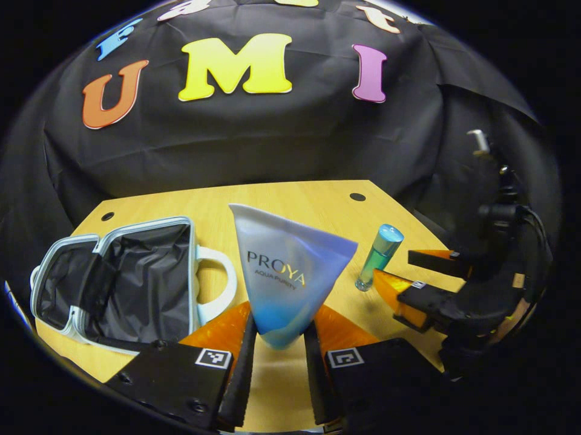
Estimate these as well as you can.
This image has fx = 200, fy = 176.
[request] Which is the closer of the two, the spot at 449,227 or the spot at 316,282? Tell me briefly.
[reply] The spot at 316,282.
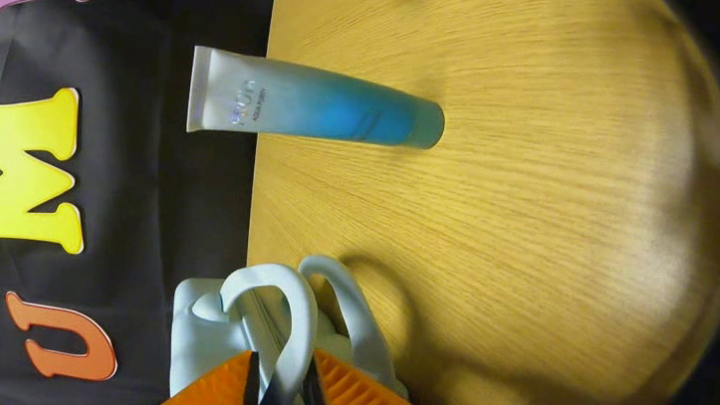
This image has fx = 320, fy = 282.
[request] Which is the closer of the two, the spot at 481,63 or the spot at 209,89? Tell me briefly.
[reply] The spot at 209,89.
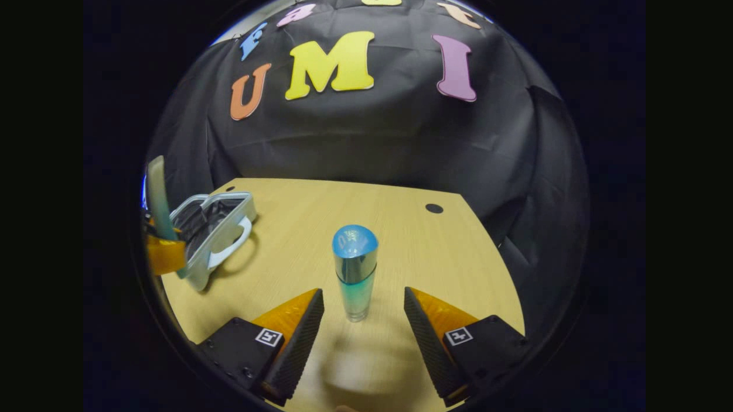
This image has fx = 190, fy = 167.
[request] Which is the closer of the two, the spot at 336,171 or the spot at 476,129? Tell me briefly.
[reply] The spot at 476,129.
